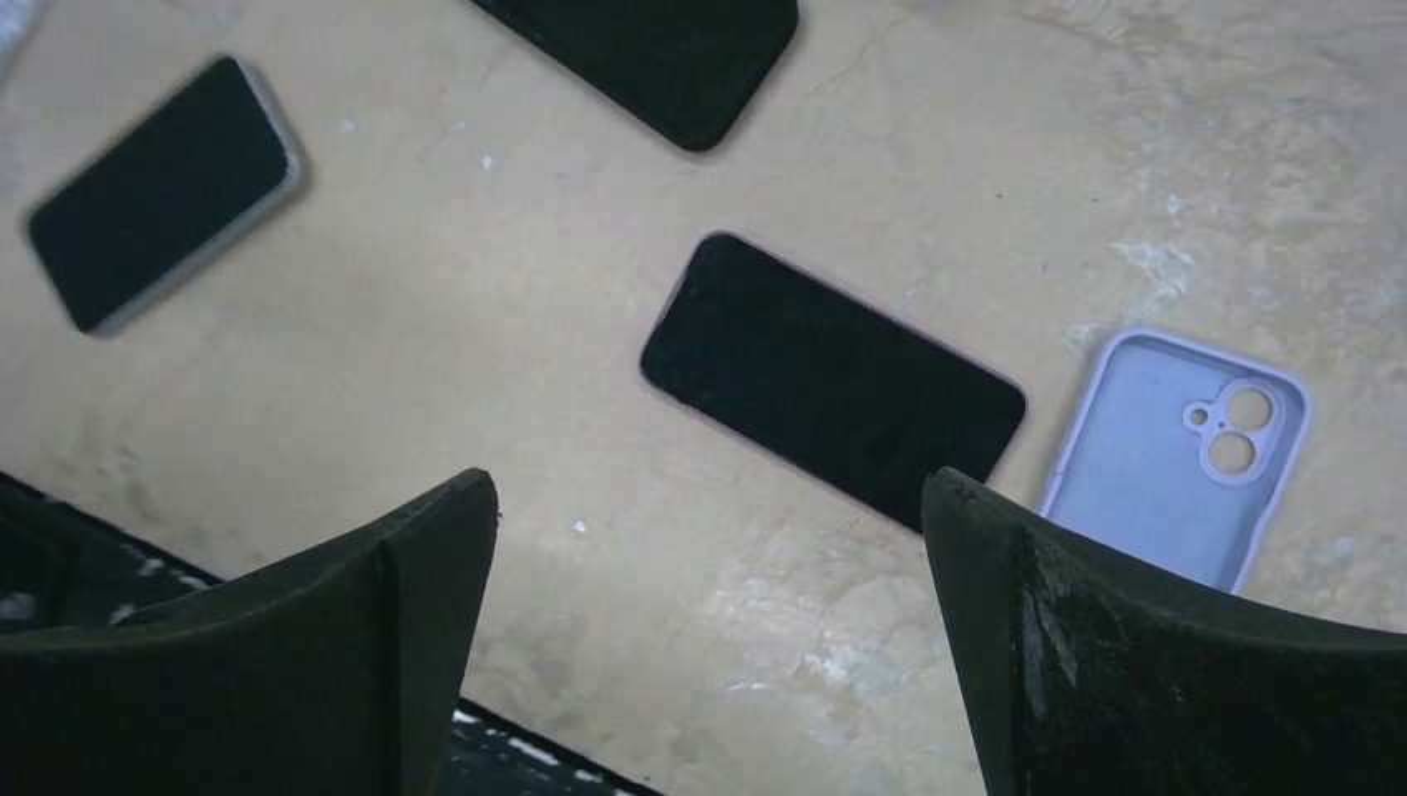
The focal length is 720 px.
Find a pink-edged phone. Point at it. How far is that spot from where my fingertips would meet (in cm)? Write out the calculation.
Where the fingertips would meet: pixel (709, 483), depth ~ 15.0 cm
Pink-edged phone: pixel (830, 378), depth ~ 28.8 cm
Forward = object depth - fingertip depth = 28.8 - 15.0 = 13.8 cm
Right of the fingertips ~ 4.7 cm
Down from the fingertips ~ -2.8 cm
Total distance = sqrt(forward**2 + right**2 + down**2) = sqrt(13.8**2 + 4.7**2 + (-2.8)**2) = 14.8 cm
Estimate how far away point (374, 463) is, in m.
0.329
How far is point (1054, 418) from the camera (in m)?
0.281
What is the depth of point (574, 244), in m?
0.309
